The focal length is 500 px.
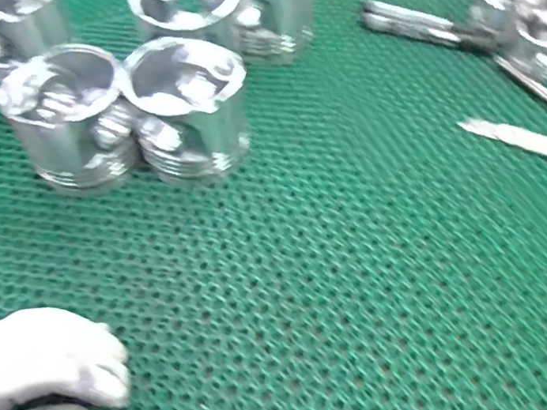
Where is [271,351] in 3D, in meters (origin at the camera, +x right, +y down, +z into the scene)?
(-0.001, 0.103, 0.347)

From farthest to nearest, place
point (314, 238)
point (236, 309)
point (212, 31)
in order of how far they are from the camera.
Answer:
point (212, 31), point (314, 238), point (236, 309)

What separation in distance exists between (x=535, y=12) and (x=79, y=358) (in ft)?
1.745

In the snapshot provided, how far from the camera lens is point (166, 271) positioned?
1.277ft

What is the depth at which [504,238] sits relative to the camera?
40.3 cm

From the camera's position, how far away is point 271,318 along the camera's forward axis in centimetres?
36.3

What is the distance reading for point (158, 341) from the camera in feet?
1.157

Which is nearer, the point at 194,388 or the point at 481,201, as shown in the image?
the point at 194,388

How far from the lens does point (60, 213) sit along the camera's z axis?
42.6cm

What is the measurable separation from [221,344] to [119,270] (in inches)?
4.13

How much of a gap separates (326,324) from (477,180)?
0.197 m

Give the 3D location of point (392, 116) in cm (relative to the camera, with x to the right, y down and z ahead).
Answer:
(11.7, -8.6, 49.4)

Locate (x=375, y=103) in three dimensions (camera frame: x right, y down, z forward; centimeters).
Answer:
(10.2, -10.2, 50.5)

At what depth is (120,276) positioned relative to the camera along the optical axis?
38.7 centimetres

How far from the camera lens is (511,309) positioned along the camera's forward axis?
1.196 feet

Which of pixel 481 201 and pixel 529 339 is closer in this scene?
pixel 529 339

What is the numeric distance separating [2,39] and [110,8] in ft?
0.585

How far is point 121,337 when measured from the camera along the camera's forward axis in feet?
1.166

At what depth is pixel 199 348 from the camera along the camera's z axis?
34.9cm

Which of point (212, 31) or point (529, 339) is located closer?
point (529, 339)

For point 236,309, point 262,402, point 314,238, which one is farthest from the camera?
point 314,238

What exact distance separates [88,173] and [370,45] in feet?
1.086

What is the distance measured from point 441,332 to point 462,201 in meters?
0.126
